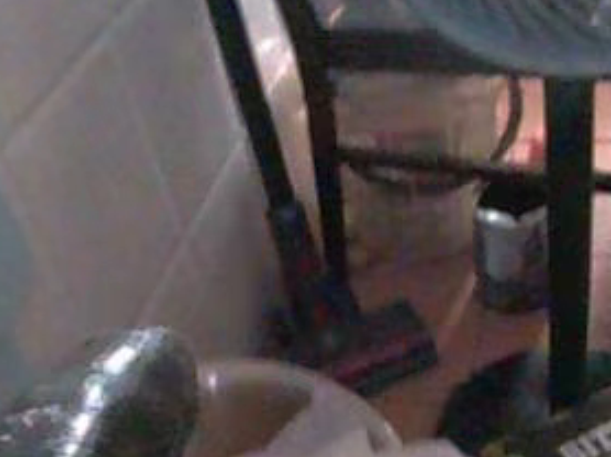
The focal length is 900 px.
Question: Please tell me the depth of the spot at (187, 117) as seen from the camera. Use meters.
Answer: roughly 0.871 m

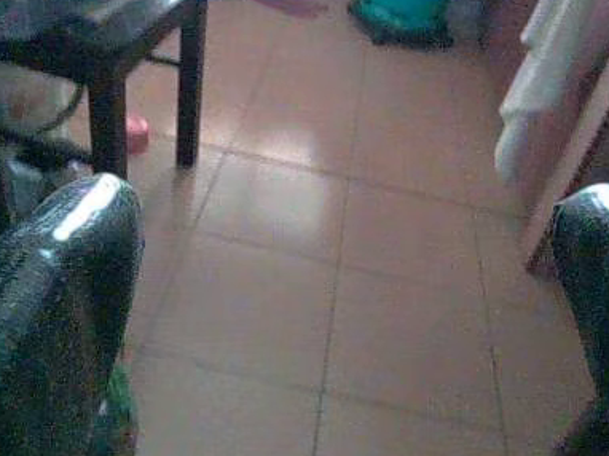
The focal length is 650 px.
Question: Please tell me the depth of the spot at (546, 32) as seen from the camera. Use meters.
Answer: roughly 1.092 m

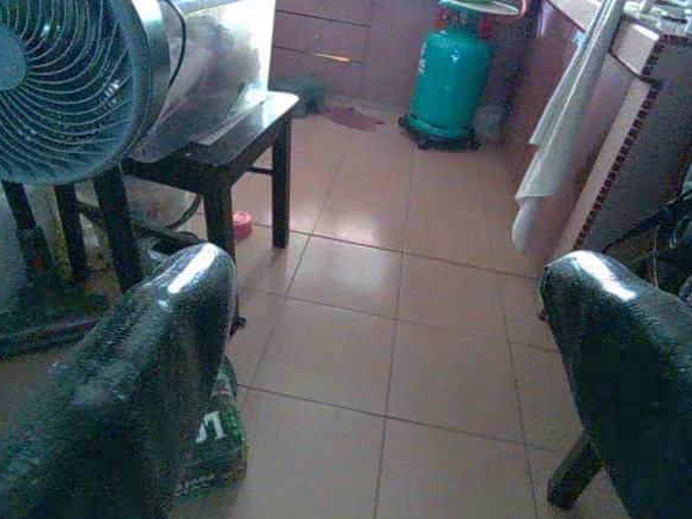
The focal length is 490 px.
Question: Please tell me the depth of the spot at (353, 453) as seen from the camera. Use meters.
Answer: roughly 0.833 m

